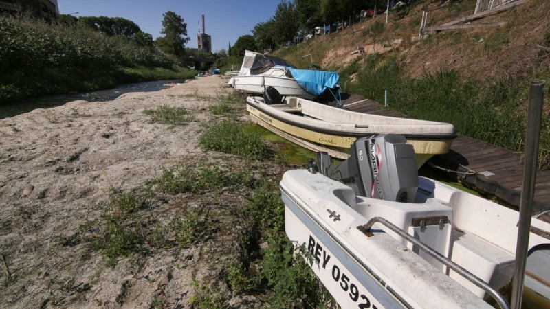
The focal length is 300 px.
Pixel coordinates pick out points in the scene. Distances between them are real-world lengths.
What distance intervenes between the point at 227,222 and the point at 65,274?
1.44 metres

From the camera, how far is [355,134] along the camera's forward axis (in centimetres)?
512

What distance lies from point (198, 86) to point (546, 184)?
1705 centimetres

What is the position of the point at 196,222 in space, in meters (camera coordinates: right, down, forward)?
(-0.81, 0.69, 3.04)

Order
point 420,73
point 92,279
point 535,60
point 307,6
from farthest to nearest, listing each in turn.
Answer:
point 307,6 > point 420,73 > point 535,60 > point 92,279

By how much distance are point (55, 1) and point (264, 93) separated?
143ft

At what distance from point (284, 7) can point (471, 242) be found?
4743cm

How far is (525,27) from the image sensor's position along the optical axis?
27.2 feet

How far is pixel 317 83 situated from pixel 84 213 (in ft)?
26.6

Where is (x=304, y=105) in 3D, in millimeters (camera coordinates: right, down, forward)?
(834, -1371, 8250)

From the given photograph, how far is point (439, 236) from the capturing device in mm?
2256

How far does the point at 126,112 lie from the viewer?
8.65 m

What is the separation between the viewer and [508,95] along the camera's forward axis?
6.48m

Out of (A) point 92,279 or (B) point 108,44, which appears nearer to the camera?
(A) point 92,279

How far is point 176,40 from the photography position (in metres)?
62.5

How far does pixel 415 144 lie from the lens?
4574mm

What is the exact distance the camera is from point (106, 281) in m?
2.37

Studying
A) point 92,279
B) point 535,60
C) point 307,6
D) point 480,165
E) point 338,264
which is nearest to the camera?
point 338,264

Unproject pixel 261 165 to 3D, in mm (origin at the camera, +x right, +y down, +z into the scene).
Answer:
(-226, 192, 4996)

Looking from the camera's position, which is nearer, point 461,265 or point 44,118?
point 461,265

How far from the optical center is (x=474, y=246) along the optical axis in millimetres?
2256

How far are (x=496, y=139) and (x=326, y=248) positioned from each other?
526 centimetres

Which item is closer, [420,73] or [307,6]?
[420,73]
